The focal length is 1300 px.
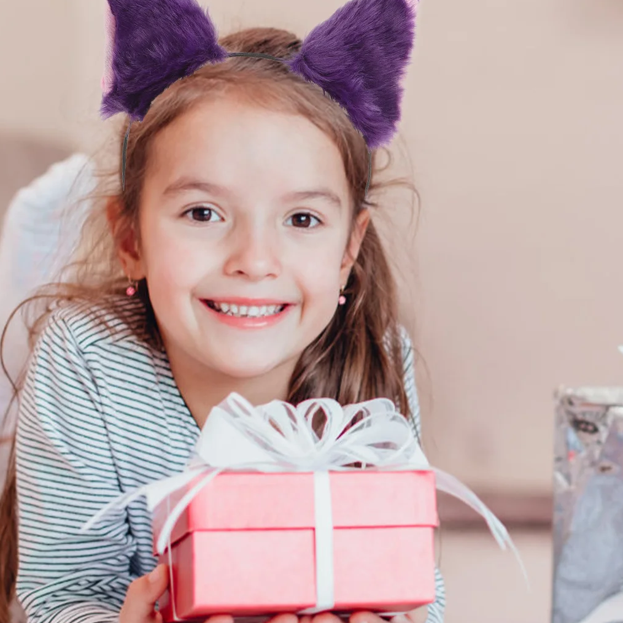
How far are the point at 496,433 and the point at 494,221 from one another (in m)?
0.41

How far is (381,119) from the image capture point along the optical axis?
0.98 m

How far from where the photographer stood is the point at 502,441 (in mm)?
2500

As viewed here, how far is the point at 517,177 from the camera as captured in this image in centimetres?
250

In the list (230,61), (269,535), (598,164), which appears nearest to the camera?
(269,535)

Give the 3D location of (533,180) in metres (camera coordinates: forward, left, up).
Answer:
(2.48, -0.42, 0.25)

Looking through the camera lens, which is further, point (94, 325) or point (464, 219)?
point (464, 219)

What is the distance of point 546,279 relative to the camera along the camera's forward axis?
2.47m

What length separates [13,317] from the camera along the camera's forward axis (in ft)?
4.63

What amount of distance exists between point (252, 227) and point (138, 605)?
0.27m

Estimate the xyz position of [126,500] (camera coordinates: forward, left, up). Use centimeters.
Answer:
(78, 11, -11)

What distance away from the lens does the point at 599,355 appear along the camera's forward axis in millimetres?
2405

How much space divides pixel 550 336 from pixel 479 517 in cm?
36

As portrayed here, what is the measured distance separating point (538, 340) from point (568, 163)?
1.11ft

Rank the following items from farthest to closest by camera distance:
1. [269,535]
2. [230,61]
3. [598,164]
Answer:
[598,164], [230,61], [269,535]

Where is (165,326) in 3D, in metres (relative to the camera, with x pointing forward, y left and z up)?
(0.95, 0.11, -0.01)

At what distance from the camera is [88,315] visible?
1.03 m

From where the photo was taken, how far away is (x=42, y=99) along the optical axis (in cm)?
338

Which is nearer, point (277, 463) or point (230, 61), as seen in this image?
point (277, 463)

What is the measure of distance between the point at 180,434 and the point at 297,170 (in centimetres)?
23

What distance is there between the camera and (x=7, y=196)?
3.04 metres

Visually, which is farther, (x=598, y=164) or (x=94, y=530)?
(x=598, y=164)

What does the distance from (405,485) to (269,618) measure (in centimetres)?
11
